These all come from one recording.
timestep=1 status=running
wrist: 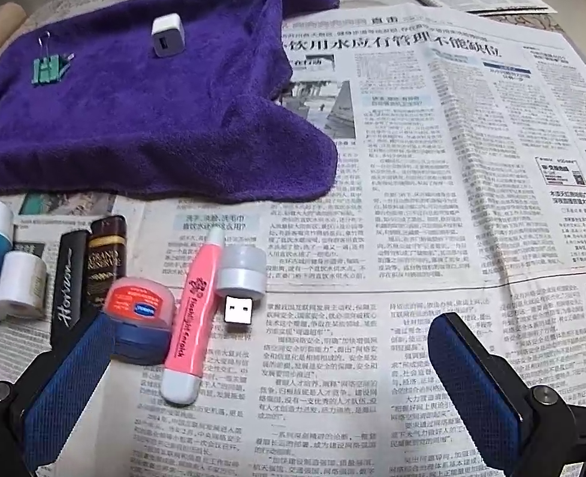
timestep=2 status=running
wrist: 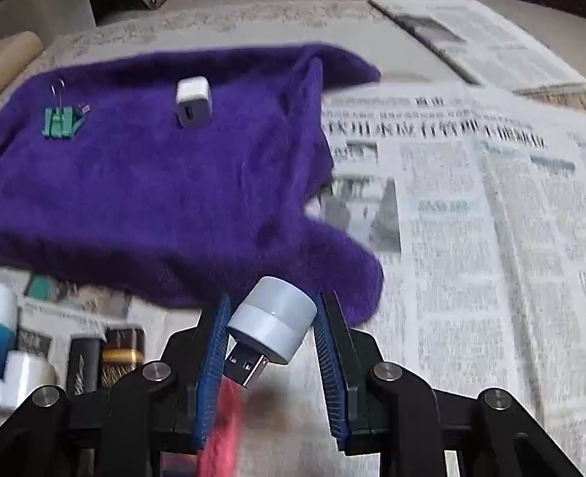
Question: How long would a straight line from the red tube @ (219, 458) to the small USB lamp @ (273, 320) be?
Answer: 7.6 centimeters

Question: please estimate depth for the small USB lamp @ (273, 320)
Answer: 11.1 centimeters

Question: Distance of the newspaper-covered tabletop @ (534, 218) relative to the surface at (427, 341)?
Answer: 11.6 centimeters

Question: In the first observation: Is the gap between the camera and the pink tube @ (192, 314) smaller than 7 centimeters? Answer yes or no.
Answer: No

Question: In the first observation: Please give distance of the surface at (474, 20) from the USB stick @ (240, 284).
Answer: 32.2 centimeters

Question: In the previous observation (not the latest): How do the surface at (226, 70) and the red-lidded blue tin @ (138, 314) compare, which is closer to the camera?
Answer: The red-lidded blue tin @ (138, 314)

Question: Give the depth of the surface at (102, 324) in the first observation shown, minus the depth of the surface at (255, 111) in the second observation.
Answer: -17.8 centimeters

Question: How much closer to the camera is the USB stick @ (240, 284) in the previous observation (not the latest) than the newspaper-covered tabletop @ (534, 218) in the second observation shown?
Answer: 5.0 centimeters

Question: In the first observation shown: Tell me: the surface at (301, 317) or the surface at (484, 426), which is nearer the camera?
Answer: The surface at (484, 426)

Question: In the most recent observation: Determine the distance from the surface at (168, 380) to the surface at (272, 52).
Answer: 27.7 centimeters

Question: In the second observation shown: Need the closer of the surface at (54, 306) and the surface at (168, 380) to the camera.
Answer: The surface at (168, 380)

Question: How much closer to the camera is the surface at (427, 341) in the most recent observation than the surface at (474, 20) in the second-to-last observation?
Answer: 10.6 centimeters

